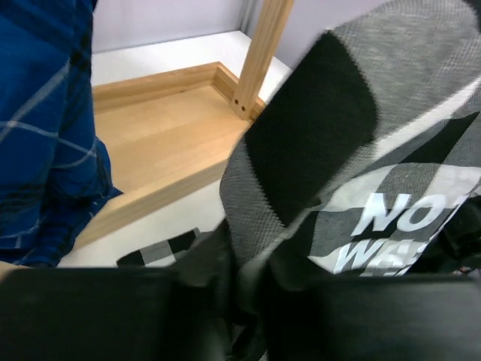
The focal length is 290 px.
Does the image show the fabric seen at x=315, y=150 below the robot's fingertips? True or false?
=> false
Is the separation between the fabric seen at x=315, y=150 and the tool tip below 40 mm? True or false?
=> false
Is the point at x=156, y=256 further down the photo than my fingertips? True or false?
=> true
